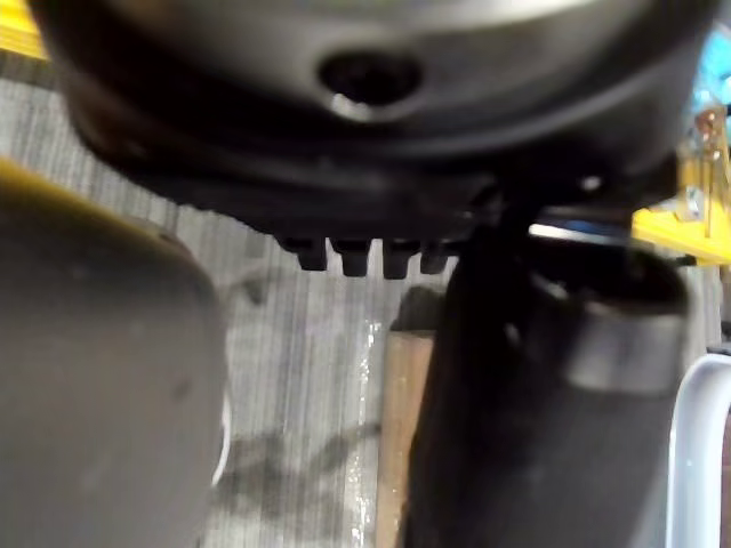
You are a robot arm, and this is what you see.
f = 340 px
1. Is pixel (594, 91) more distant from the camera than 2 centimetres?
yes
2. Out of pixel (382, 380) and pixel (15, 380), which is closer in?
pixel (15, 380)
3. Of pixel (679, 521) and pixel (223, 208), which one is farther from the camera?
pixel (679, 521)
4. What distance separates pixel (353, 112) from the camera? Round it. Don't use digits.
five centimetres
